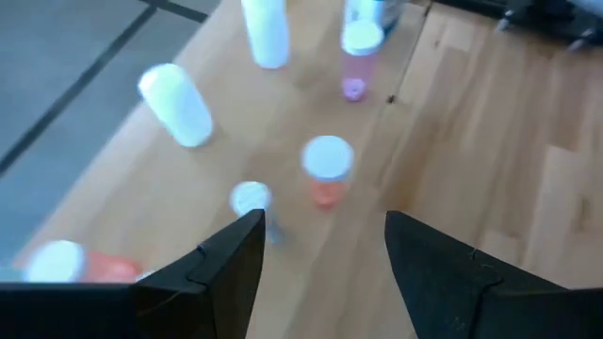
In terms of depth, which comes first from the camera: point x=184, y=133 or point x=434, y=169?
point x=184, y=133
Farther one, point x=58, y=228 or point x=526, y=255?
point x=526, y=255
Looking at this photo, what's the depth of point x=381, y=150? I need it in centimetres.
39.8 centimetres
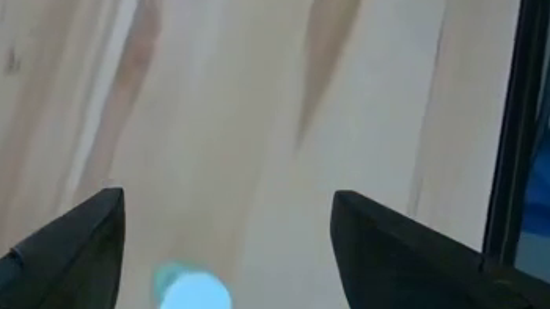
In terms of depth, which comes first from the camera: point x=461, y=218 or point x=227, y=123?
point x=227, y=123
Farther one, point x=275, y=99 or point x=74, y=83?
point x=275, y=99
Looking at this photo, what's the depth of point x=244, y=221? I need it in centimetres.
27.0 centimetres
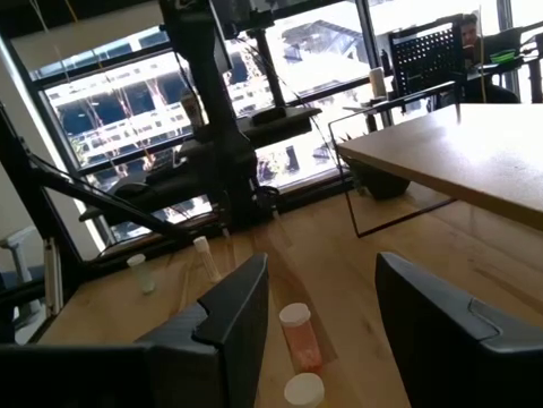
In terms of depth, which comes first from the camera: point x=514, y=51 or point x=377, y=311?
point x=377, y=311
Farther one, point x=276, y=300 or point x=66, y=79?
point x=66, y=79
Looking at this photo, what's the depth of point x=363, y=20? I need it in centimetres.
334.6 centimetres
